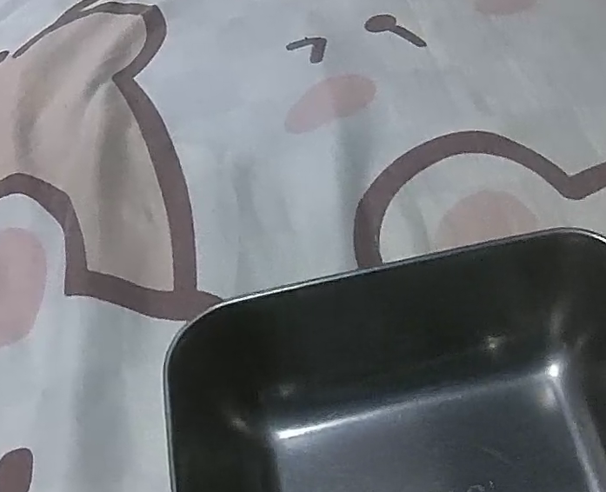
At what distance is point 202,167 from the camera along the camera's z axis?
28.3cm

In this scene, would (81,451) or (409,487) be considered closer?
(409,487)

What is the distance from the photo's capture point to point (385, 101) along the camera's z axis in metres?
0.303

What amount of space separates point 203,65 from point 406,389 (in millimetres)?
210

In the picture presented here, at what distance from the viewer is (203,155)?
11.32 inches

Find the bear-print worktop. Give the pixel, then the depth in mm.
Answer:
(46, 105), 324 mm

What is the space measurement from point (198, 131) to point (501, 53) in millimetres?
163

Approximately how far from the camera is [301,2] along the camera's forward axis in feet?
1.186

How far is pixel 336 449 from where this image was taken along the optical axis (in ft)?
0.618

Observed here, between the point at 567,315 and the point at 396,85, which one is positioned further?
the point at 396,85

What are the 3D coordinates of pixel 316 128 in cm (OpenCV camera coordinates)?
(0.7, -5.4, 29.3)

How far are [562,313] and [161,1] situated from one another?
303 mm

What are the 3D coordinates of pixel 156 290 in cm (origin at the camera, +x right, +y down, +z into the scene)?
(-5.6, 1.7, 24.3)

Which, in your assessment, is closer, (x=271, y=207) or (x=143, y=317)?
(x=143, y=317)

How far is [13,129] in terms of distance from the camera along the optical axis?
0.315 m

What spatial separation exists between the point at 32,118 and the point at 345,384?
22.7 cm

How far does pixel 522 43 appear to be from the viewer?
330 mm

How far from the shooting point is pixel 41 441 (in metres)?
0.208
